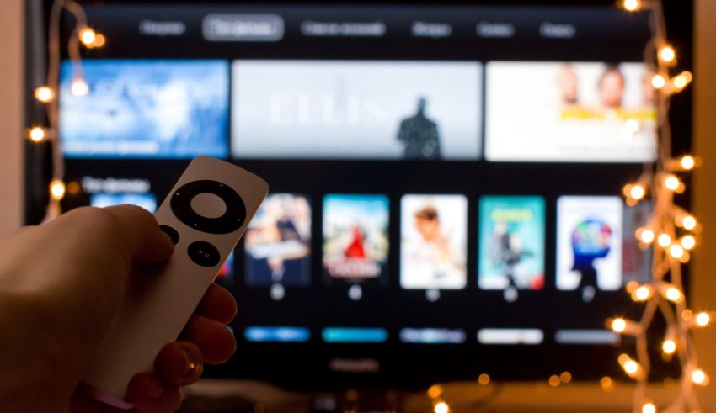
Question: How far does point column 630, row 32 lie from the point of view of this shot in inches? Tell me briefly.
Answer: Estimated at 15.9 inches.

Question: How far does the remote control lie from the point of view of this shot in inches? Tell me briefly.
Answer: Estimated at 12.3 inches.

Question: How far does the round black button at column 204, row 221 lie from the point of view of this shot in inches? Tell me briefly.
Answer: Estimated at 12.8 inches.

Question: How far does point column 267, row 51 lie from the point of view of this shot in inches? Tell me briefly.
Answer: Estimated at 16.0 inches.

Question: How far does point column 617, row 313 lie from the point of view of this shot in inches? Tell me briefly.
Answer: Estimated at 16.0 inches.

